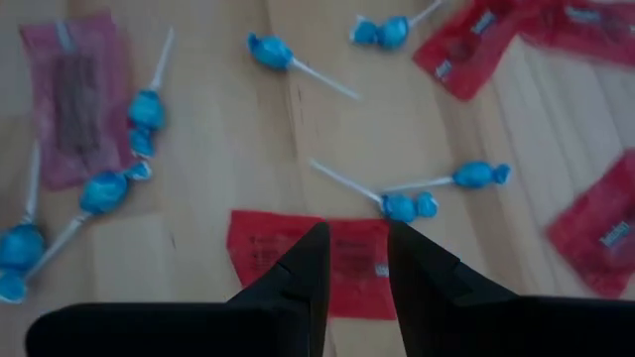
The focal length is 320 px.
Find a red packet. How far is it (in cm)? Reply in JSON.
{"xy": [265, 233], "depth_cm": 20.4}
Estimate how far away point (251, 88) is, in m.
0.223
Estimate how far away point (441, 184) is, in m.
0.227
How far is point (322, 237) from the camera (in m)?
0.092
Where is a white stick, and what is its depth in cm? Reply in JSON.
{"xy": [301, 65], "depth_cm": 23.0}
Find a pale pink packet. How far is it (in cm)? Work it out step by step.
Location: (75, 48)
Opposite edges: (34, 107), (129, 93)
Size in pixels = sqrt((129 - 34)^2 + (107 - 93)^2) = 96 px
Actual size ≈ 5.8 cm
Distance = focal length * actual size / size in pixels = 320 * 5.8 / 96 = 19.3 cm
